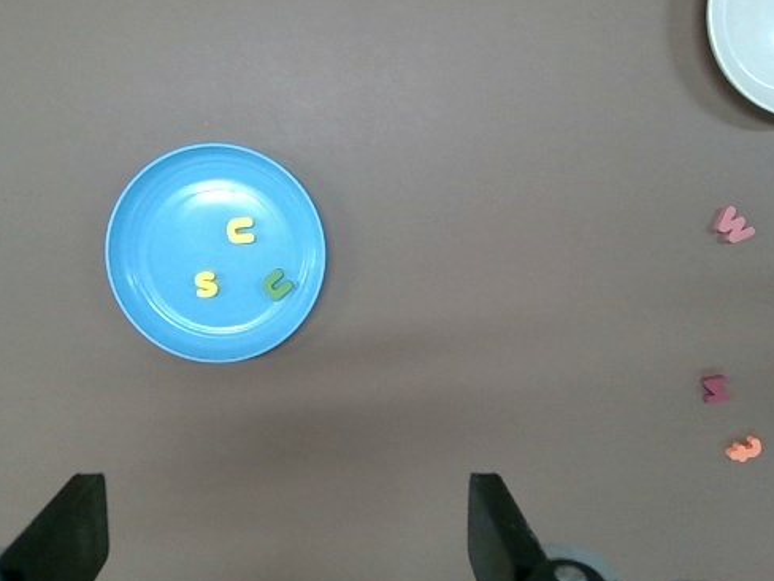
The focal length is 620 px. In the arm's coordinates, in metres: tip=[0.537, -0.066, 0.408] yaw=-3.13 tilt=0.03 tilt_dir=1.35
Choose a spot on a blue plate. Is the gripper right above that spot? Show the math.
Blue plate: pixel (173, 224)
Going straight down, the gripper lands at: (320, 274)
Offset right in the picture ~ -0.135 m
Offset up in the picture ~ 0.046 m
Picture right, in the arm's axes = (cos(yaw), sin(yaw)) = (cos(-3.13), sin(-3.13)) = (-1.000, -0.012)
Picture up, in the arm's axes = (-sin(yaw), cos(yaw)) = (0.012, -1.000)
Move = offset right * picture right + offset up * picture up = -0.135 * (-1.000, -0.012) + 0.046 * (0.012, -1.000) = (0.136, -0.044) m
New position = tip + move = (0.537, -0.066) + (0.136, -0.044) = (0.673, -0.110) m
Distance to move = sqrt(0.136**2 + (-0.044)**2) = 0.143 m
Lined up (within 0.02 m)? 0.143 >= 0.02, so no
